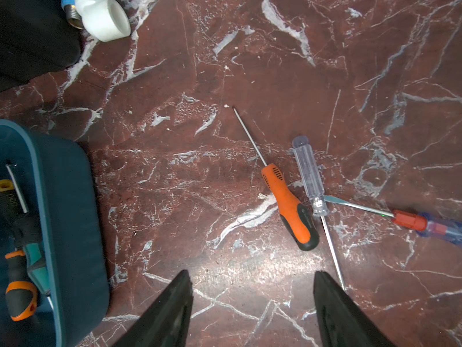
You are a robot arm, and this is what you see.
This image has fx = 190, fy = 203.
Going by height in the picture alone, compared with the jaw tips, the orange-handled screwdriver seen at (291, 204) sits higher.
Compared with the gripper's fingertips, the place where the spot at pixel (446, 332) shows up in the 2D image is lower.
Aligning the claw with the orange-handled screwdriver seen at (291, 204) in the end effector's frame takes 3.6 cm to the right and 2.0 cm down.
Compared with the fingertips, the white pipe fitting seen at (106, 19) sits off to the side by 16.0 cm to the left.
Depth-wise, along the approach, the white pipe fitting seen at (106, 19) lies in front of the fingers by 19.3 cm.
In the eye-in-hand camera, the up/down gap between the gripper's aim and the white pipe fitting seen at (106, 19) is 13.1 cm up.
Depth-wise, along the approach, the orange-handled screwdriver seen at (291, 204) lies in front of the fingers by 8.8 cm.
